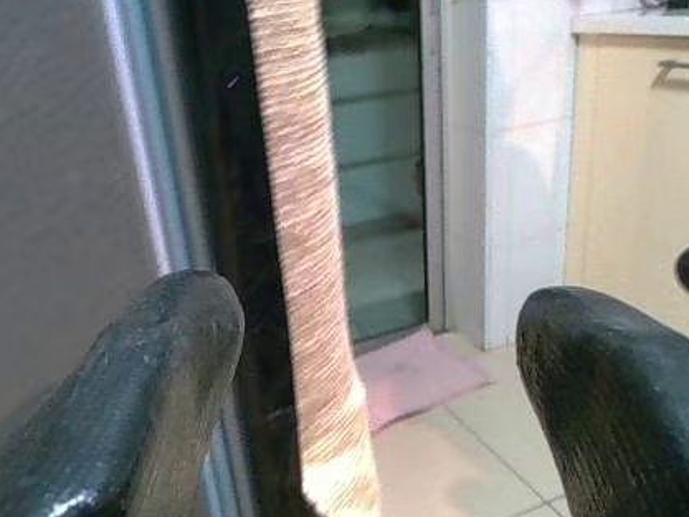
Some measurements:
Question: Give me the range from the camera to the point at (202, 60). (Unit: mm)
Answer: 123 millimetres

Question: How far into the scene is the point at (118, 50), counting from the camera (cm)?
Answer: 11.5 centimetres

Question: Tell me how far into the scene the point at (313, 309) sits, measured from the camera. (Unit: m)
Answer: 0.152 metres

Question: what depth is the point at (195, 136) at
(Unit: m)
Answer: 0.127 metres

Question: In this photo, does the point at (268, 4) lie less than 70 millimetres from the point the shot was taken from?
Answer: no

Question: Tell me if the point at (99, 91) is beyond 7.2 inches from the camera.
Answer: no

